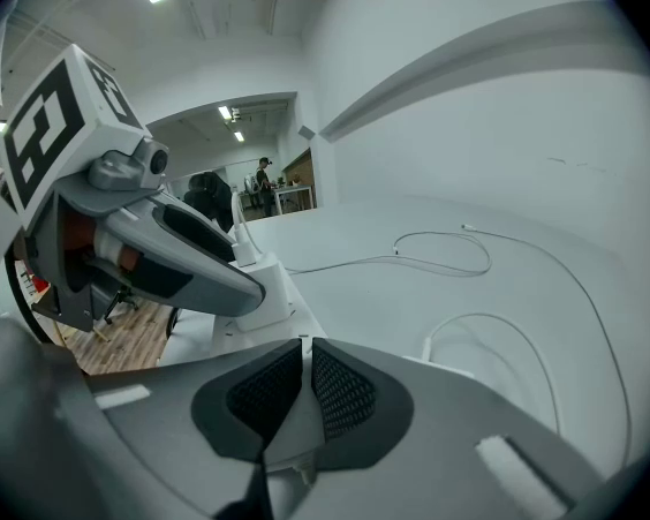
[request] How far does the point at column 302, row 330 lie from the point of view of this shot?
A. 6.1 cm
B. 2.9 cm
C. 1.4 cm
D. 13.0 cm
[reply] D
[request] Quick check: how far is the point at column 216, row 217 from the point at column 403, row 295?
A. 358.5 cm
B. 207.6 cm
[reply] B
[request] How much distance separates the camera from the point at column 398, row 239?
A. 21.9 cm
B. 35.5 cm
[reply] B
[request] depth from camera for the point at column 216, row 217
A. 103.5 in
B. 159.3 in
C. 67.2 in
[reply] C
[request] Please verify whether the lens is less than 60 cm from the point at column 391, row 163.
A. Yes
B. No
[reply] B
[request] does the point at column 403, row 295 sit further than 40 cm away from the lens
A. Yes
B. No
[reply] B
